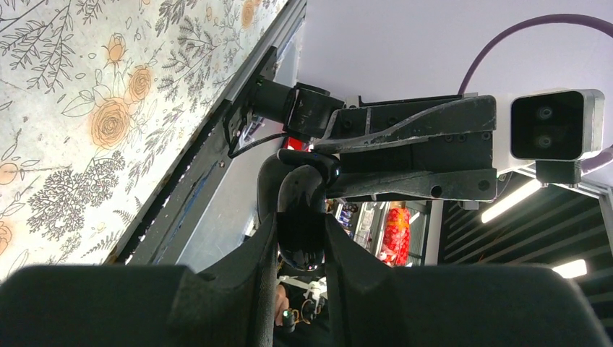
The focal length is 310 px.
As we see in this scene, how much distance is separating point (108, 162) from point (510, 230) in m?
3.76

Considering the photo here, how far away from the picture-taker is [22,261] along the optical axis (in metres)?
0.20

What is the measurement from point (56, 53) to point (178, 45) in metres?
0.12

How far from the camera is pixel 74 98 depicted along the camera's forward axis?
198 millimetres

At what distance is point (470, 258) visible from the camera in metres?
3.70

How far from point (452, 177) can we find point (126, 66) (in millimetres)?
246

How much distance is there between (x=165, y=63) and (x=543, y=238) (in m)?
3.40

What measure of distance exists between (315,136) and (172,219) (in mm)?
241

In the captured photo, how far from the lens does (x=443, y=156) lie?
0.681 feet

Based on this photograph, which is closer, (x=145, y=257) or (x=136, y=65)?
(x=136, y=65)

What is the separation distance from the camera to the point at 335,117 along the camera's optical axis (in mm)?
203

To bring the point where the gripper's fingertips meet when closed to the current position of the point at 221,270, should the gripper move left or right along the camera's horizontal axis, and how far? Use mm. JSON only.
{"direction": "left", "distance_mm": 20}

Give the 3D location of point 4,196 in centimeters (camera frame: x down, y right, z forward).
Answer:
(1.1, -17.3, 17.5)

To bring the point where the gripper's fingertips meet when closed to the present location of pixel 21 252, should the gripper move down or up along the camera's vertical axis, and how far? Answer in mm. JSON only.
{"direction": "down", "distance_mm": 30}

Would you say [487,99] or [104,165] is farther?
[104,165]

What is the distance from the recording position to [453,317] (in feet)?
0.10

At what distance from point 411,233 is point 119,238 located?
15.144 feet

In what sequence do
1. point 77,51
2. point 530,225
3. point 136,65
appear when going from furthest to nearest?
1. point 530,225
2. point 136,65
3. point 77,51

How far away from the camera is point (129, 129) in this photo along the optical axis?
260mm

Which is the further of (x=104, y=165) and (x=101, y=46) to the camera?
(x=104, y=165)

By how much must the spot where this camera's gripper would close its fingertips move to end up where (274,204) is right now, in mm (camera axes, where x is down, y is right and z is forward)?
(-5, -15, 11)

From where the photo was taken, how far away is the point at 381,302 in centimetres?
4.5

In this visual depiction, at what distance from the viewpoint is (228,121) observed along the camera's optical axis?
45.1cm

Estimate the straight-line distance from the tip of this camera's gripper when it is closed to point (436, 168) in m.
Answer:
0.11

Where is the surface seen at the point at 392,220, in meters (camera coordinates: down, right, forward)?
(0.581, 1.130, 4.173)

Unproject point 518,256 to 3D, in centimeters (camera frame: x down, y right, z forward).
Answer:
(76.6, 203.2, 296.7)

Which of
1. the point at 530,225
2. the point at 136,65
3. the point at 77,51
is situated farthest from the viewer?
the point at 530,225
